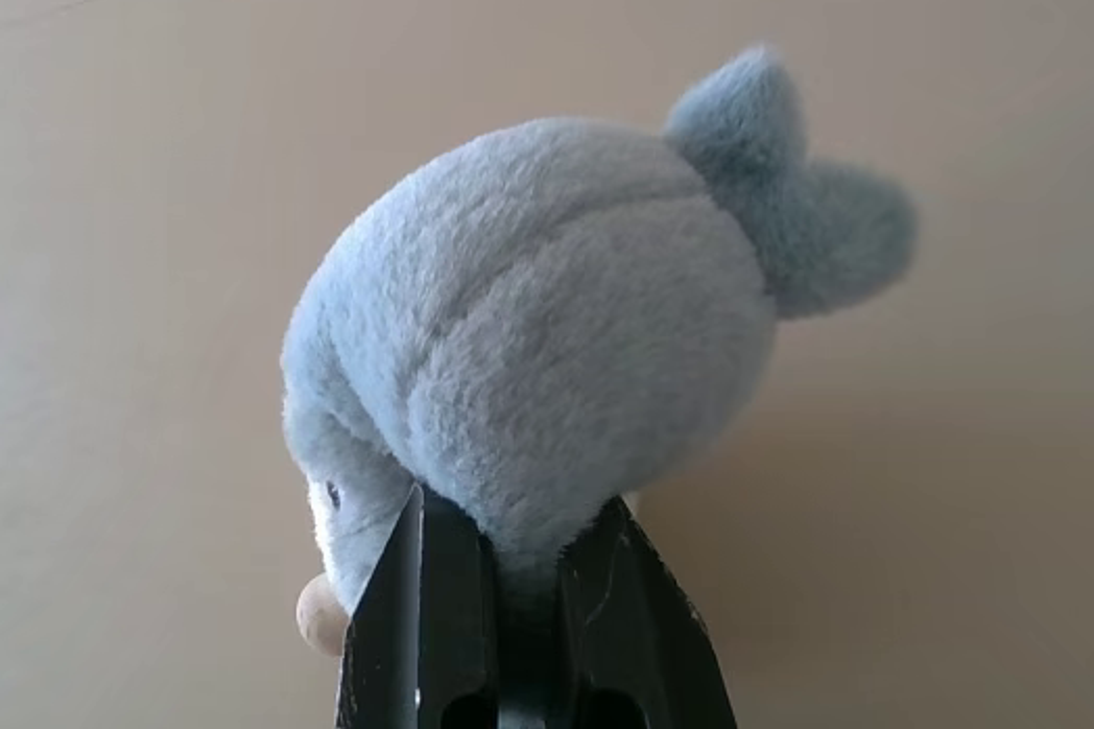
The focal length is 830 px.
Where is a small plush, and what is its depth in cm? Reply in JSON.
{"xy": [537, 326], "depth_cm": 9.3}
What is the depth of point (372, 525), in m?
0.120
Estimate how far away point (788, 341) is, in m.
0.148
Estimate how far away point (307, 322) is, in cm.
11.8
